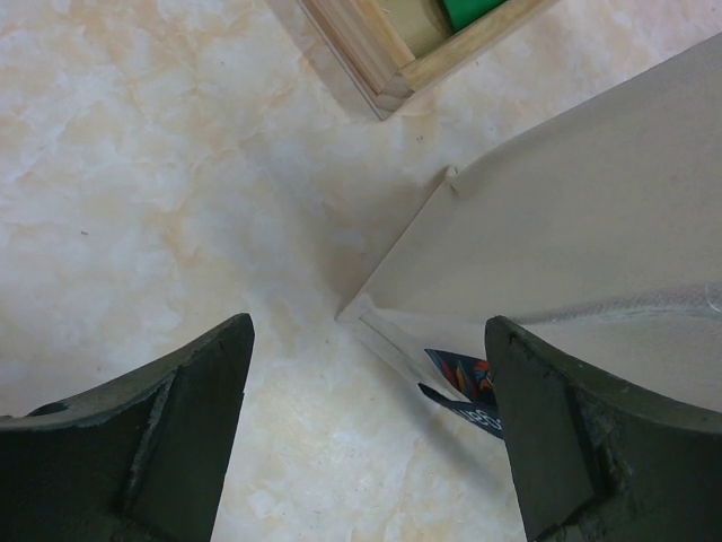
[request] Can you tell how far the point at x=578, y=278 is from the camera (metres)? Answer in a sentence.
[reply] The point at x=578, y=278 is at a depth of 0.160 m.
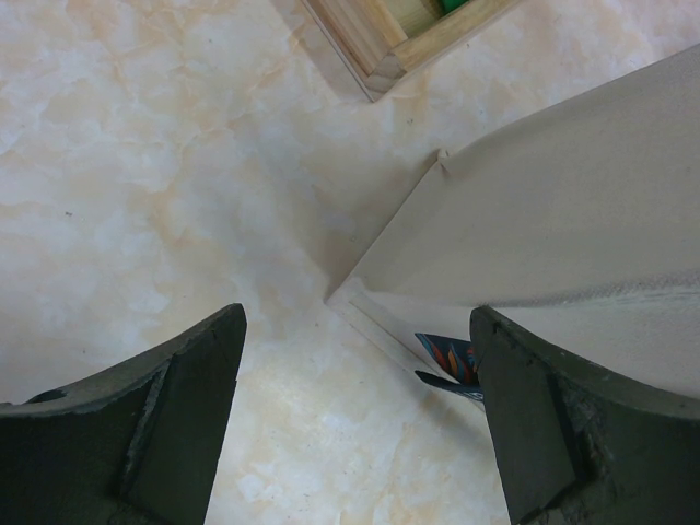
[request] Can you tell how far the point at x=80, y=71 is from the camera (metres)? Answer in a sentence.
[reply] The point at x=80, y=71 is at a depth of 0.245 m.
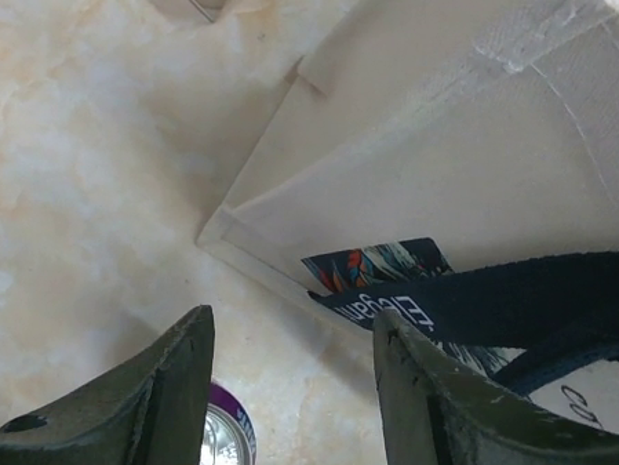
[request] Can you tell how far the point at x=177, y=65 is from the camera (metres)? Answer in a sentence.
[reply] The point at x=177, y=65 is at a depth of 0.332 m.
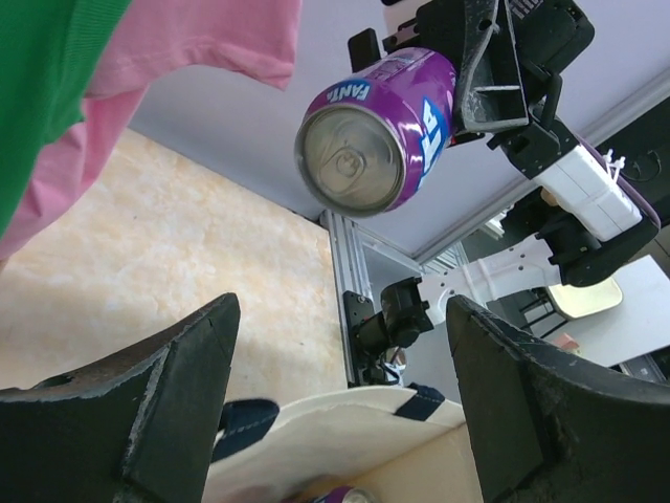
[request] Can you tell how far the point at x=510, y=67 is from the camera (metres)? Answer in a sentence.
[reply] The point at x=510, y=67 is at a depth of 0.261 m.
